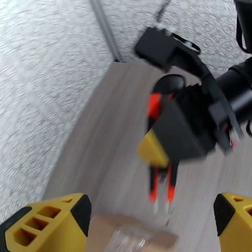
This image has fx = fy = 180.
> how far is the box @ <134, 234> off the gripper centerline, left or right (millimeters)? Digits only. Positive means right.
-22
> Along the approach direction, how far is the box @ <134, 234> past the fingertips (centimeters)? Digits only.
5.3
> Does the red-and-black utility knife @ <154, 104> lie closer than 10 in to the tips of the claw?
Yep
